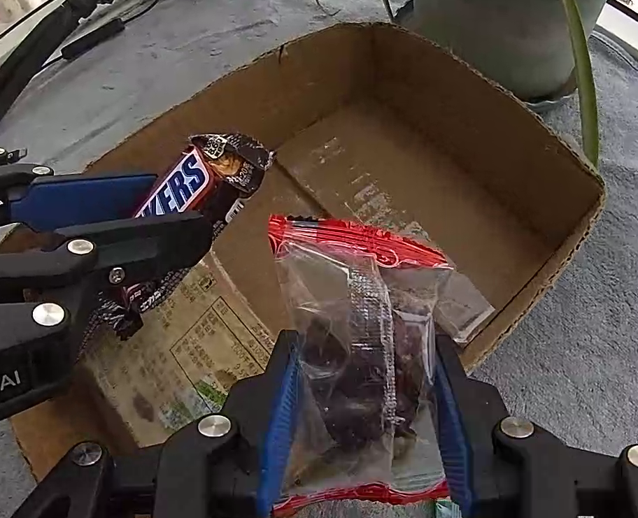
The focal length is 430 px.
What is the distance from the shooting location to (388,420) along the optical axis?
0.303 feet

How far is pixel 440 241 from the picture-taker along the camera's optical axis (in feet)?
0.698

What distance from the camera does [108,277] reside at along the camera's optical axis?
0.104 meters

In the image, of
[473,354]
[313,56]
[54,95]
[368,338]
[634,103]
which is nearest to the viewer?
[368,338]

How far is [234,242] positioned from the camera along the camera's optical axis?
9.01 inches

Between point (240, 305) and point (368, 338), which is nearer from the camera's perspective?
point (368, 338)

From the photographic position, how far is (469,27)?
0.706 feet

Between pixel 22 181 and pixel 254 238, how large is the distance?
129 mm

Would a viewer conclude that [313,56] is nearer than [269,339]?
No

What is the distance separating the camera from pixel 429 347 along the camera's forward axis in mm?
99

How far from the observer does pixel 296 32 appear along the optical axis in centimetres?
31.5

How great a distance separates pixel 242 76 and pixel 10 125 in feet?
0.907

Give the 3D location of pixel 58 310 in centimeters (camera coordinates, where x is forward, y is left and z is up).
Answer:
(7.7, 5.4, -1.1)

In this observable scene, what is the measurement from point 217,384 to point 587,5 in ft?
0.872

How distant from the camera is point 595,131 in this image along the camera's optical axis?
170mm

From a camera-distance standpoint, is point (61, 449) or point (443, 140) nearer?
point (61, 449)

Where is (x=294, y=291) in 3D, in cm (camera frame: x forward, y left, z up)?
(10.7, 0.6, -0.8)

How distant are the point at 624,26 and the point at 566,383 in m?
0.319

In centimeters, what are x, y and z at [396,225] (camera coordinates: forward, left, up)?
(21.9, -4.0, 1.7)

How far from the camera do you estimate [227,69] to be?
0.992ft

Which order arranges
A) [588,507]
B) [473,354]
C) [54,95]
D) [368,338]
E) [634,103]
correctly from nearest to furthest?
[588,507]
[368,338]
[473,354]
[634,103]
[54,95]

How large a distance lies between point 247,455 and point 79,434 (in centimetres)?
13.9

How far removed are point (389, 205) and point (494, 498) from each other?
0.584 feet
